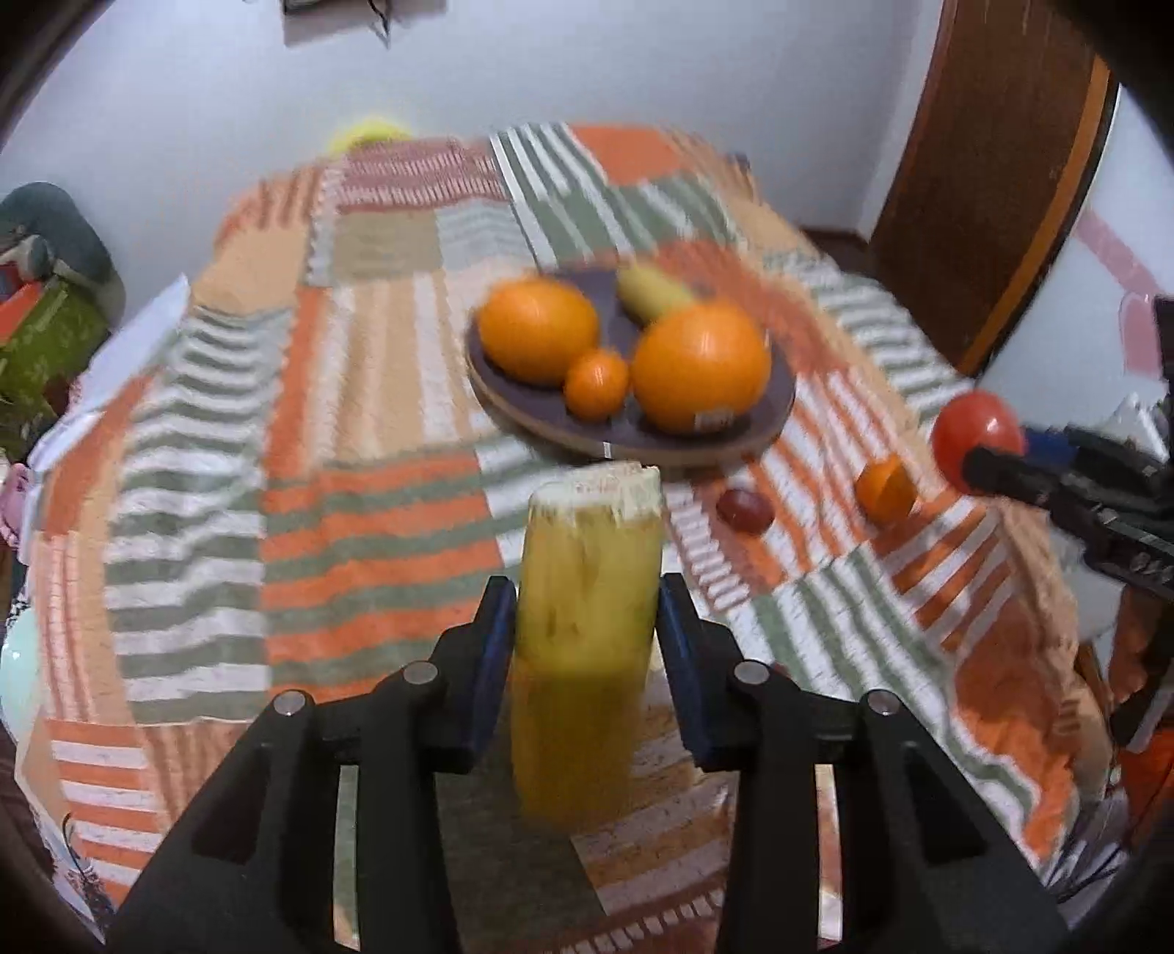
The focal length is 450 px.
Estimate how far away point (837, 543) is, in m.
0.21
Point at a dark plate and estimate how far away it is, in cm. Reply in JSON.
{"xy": [621, 439], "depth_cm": 20.2}
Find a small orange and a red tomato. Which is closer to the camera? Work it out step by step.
Small orange: at (593, 389), depth ≈ 20.4 cm
Red tomato: at (955, 428), depth ≈ 13.8 cm
Depths: 13.8 < 20.4
Closer to the camera: red tomato
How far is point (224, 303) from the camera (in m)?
0.25
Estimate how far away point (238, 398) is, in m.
0.22
